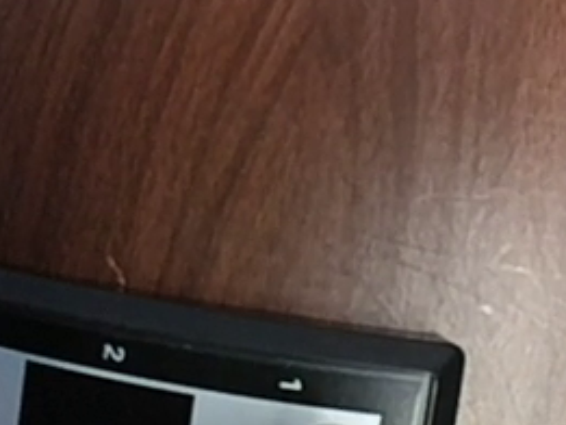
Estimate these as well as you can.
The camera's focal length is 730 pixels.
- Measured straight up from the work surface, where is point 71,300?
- 15 mm
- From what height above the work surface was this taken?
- 145 mm
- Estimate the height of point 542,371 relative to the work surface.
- 0 mm
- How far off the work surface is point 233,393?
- 16 mm
